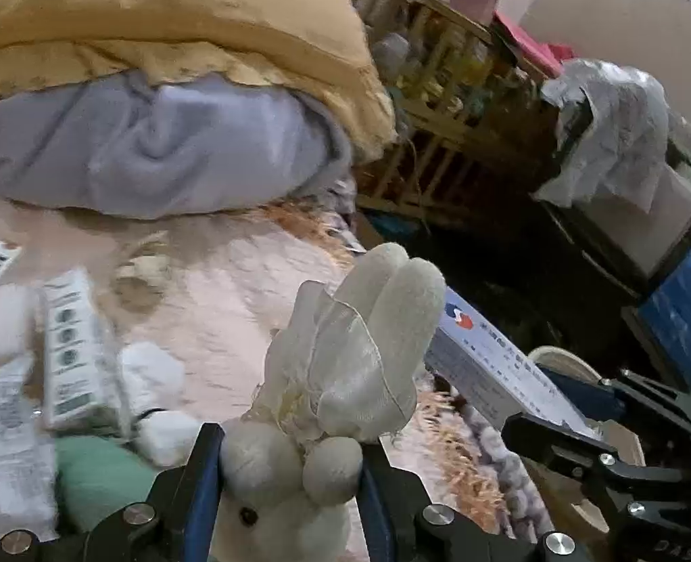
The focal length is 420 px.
> What's the camera depth reading for the spot at pixel (253,111)?
Roughly 0.343 m
> What's the camera's distance to the spot at pixel (574,123)?
Roughly 1.038 m
> What's the depth of the spot at pixel (219,277) in this frame?
Roughly 0.354 m
> Compute the depth of the spot at pixel (439,70) in camera coordinates.
Roughly 0.979 m
> How far from the camera would you say the spot at pixel (209,202) is?
Roughly 0.364 m
> How much extra distance from the camera does the spot at pixel (628,311) have compared with the spot at pixel (360,460)?
Roughly 0.887 m
> What's the 3D distance the spot at pixel (628,311) to the spot at pixel (219,277)?
Roughly 1.116 m
